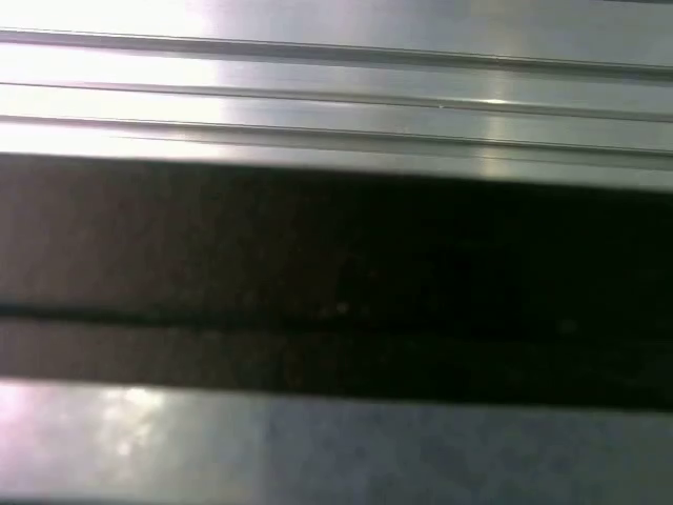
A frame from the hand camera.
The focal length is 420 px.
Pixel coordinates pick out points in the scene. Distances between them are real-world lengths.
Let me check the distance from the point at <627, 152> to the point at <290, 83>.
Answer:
167 millimetres
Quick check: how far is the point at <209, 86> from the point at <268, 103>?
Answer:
29 millimetres
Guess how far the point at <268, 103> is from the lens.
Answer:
198 millimetres
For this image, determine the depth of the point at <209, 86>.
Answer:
197 millimetres
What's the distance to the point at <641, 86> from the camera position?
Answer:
195 millimetres
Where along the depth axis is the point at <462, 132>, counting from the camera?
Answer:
200 millimetres
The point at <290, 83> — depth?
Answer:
196 millimetres
